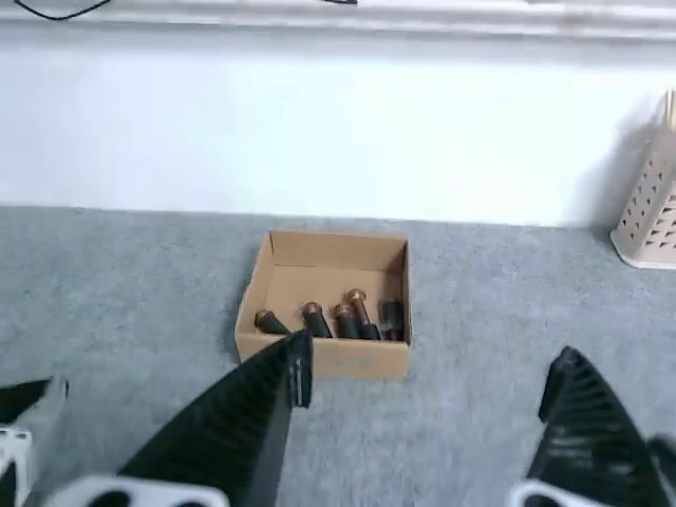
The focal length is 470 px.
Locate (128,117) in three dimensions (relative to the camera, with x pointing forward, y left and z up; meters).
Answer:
(0.542, 0.252, 0.154)

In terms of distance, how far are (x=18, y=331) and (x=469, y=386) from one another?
1.374 feet

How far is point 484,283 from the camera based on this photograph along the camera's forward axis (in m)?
0.495

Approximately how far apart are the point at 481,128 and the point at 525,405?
0.292m

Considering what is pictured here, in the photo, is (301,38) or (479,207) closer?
(301,38)

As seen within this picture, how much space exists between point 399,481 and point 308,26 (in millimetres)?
408

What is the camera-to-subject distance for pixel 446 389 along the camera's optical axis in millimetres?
405

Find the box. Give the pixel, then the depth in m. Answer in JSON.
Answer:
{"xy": [325, 306], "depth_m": 0.471}

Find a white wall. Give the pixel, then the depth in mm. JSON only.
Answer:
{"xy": [317, 116], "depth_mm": 527}

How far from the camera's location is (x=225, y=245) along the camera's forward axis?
21.15 inches

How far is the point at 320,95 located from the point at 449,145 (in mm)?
154

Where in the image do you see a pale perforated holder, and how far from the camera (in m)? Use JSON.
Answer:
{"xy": [650, 211], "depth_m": 0.511}

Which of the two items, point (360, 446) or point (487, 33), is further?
point (487, 33)

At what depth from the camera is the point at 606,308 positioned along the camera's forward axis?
0.470 m

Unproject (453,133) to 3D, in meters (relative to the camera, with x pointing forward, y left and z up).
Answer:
(0.529, -0.114, 0.133)

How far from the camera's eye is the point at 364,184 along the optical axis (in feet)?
1.920

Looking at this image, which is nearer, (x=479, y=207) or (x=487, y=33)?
(x=487, y=33)

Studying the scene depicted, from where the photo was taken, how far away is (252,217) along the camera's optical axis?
1.884 ft

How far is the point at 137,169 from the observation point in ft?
1.937

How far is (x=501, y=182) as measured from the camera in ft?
1.866
